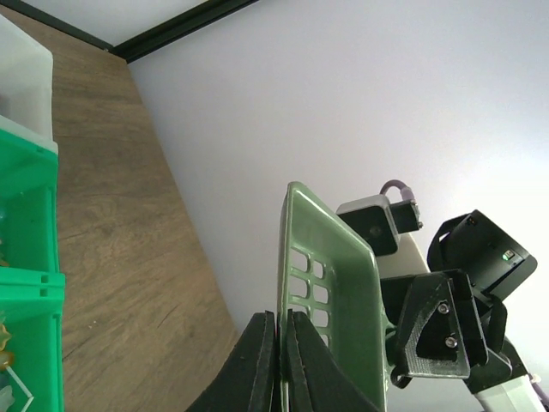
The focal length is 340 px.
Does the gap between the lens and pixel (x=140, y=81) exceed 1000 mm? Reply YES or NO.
NO
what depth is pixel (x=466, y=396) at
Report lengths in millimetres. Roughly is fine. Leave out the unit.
670
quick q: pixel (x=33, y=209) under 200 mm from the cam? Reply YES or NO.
NO
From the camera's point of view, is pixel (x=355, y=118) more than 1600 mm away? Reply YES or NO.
NO
